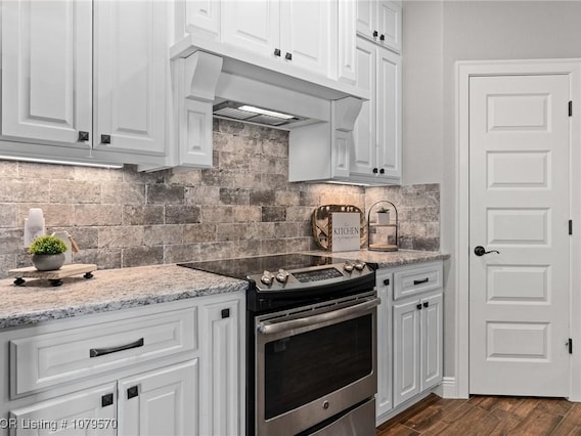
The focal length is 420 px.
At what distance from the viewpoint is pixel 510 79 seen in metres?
2.98

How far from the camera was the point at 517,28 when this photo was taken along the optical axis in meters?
2.99

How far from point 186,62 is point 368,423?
2.10 meters

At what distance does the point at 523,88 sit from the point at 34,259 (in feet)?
10.3

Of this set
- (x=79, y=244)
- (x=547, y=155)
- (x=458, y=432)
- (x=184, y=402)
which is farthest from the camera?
(x=547, y=155)

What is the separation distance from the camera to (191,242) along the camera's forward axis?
2.40 m

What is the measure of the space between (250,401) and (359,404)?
0.76 meters

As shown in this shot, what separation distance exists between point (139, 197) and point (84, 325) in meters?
0.96

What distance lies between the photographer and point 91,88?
5.68 ft

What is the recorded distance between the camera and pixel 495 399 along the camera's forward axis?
293 centimetres

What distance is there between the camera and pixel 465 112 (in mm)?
3014

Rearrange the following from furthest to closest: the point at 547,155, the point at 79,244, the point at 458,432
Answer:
the point at 547,155, the point at 458,432, the point at 79,244

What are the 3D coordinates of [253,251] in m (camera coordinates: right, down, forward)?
(-0.24, 0.21, 2.69)

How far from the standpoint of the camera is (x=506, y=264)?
2980mm

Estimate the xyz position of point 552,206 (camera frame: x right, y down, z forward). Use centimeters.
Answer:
(182, -8, 293)

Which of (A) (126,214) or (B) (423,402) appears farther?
(B) (423,402)

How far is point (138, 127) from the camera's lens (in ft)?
6.10

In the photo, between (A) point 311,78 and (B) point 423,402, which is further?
(B) point 423,402

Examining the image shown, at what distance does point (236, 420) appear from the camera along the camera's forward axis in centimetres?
178

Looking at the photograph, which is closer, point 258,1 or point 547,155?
point 258,1

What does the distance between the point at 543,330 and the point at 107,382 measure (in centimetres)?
285

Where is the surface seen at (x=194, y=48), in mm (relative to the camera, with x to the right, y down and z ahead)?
(-424, -750, 1847)

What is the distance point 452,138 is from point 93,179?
7.82ft
